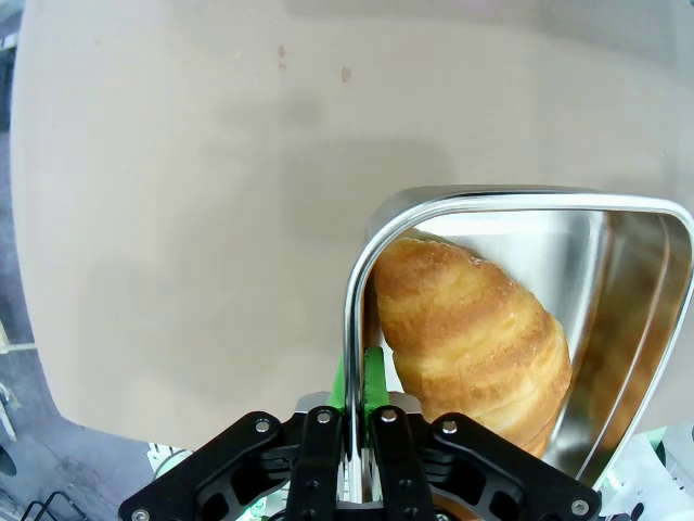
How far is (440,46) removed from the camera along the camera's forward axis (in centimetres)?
29.6

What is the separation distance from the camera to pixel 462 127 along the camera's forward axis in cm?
31.6

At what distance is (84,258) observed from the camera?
34.8 centimetres

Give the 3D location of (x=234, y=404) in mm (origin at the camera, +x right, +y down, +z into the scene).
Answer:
(-121, 149, 396)

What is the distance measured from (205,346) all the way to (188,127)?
0.213 meters

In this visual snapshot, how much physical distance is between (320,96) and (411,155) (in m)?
0.092

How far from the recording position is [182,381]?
0.389m

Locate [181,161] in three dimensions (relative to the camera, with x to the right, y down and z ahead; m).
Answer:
(-0.148, -0.094, 0.323)

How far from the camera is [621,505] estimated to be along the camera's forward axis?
521mm

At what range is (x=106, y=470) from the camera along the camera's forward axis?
1514 millimetres

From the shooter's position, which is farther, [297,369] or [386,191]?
[297,369]

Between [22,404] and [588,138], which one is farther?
[22,404]

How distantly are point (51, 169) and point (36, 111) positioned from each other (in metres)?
0.071

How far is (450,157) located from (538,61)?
0.425 feet

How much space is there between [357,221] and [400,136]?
0.083 meters

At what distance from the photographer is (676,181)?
12.81 inches

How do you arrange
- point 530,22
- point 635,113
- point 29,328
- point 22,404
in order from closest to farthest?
point 530,22 < point 635,113 < point 29,328 < point 22,404

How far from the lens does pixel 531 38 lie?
0.290 metres

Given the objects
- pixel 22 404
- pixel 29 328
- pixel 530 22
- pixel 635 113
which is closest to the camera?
pixel 530 22

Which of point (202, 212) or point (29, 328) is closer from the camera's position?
point (202, 212)

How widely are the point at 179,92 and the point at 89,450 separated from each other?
75.90 inches

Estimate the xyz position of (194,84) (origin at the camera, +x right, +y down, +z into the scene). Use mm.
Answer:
(-134, -160, 304)

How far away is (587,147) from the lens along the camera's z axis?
1.046ft
